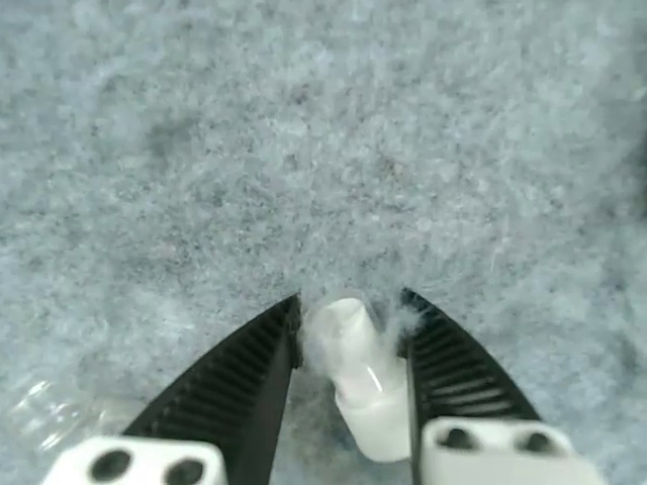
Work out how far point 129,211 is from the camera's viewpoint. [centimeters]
Estimated at 11.1cm.
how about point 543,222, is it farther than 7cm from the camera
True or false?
True.
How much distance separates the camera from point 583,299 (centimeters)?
11.9cm.
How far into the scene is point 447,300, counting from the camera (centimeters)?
Its depth is about 12.0cm.
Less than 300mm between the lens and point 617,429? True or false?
True.
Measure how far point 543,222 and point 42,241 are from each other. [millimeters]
roughly 123mm
